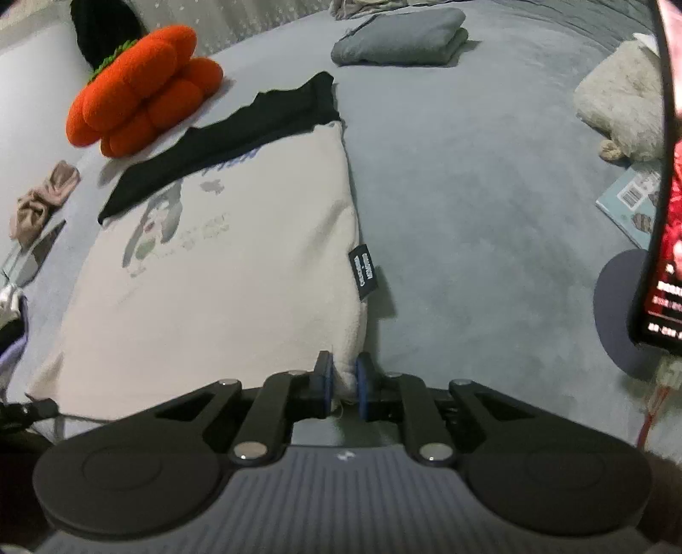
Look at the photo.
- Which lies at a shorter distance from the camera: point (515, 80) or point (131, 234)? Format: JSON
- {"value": "point (515, 80)"}
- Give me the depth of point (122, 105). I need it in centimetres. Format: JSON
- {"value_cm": 42.3}
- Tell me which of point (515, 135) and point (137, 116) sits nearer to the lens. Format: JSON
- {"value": "point (515, 135)"}
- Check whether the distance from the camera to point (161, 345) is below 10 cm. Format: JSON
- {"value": false}
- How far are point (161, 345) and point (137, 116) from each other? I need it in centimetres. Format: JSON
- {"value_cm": 56.6}
